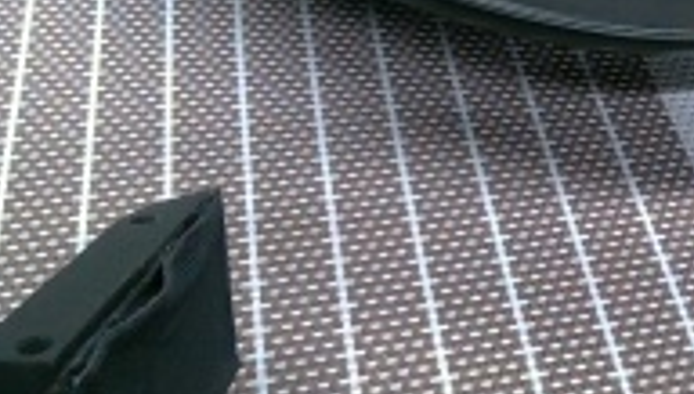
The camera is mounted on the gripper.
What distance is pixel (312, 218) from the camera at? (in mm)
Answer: 128
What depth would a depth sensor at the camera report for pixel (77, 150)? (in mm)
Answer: 139
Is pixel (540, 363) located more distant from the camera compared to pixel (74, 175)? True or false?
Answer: False
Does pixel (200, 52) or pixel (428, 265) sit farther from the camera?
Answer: pixel (200, 52)
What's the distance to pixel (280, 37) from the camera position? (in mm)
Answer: 152
